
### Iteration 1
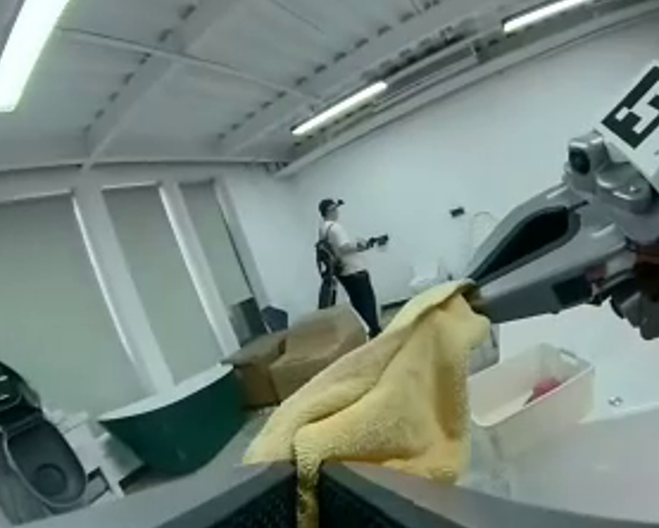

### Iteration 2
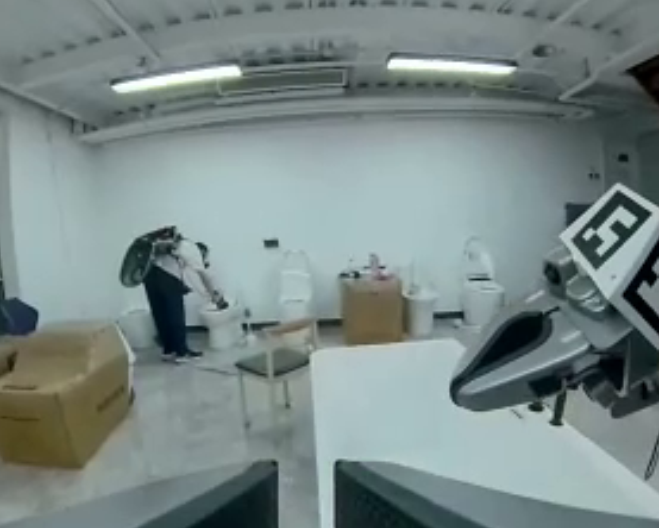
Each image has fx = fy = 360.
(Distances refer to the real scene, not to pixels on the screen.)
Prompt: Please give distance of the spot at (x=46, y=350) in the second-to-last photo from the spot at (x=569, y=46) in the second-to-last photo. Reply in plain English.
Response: Roughly 6.46 m in a straight line.

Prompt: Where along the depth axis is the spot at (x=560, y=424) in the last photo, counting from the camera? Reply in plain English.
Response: I'd estimate 0.93 m.

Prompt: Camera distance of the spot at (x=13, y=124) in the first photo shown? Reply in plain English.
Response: Approximately 2.11 m.

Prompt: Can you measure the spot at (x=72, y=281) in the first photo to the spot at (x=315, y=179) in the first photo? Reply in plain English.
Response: My estimate is 3.86 m.

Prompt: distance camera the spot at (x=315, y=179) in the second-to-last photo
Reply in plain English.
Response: Depth: 5.68 m.

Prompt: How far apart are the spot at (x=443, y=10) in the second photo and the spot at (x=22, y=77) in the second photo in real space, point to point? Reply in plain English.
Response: About 3.84 m, straight-line.

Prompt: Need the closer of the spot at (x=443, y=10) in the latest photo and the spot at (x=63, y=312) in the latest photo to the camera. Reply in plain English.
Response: The spot at (x=443, y=10) in the latest photo is the nearer one.

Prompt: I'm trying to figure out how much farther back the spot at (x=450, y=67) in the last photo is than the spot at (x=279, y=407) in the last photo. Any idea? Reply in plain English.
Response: That's about 0.64 m.

